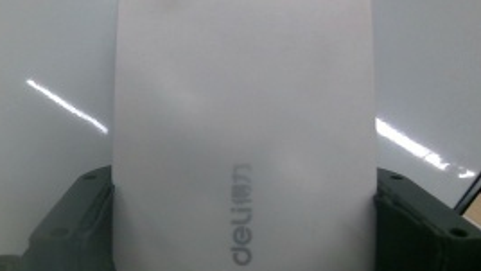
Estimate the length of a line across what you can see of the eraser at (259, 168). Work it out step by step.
Physical size ≈ 6.0 cm
Edge pixels: (114, 166), (376, 171)
Size in pixels = √((376 − 114)² + (171 − 166)²) = 262 px
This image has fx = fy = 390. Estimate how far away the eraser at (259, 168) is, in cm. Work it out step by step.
Distance = focal length × physical size / size in pixels = 390 × 6.0 / 262 = 8.9 cm
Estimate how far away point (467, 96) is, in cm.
11.1
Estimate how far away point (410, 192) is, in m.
0.08
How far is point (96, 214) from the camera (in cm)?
7.8
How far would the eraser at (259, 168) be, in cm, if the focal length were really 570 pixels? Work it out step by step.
Distance = focal length × physical size / size in pixels = 570 × 6.0 / 262 = 13.1 cm
